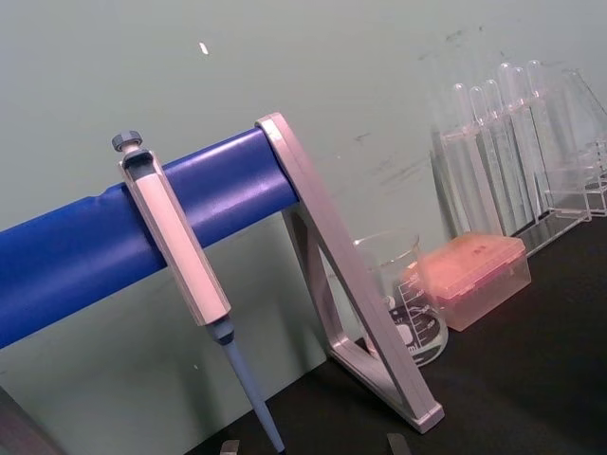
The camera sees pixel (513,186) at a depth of 54.2 cm.
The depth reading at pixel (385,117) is 47.7 cm.
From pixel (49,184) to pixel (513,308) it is 50.0 cm.
